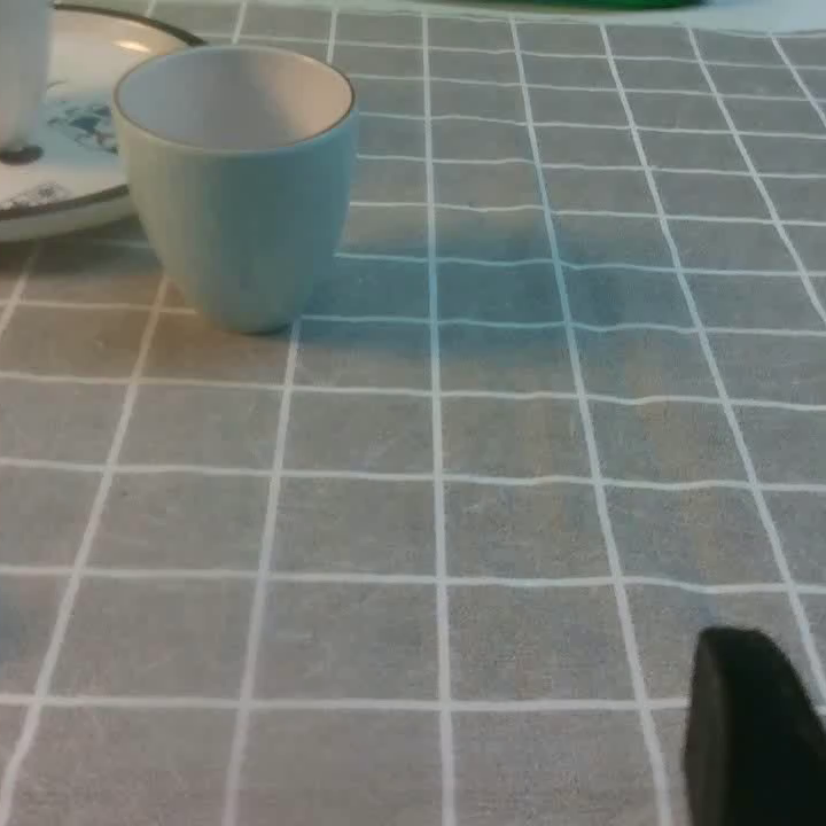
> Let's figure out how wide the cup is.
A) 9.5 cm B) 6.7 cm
B
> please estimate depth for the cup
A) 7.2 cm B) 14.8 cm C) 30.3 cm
C
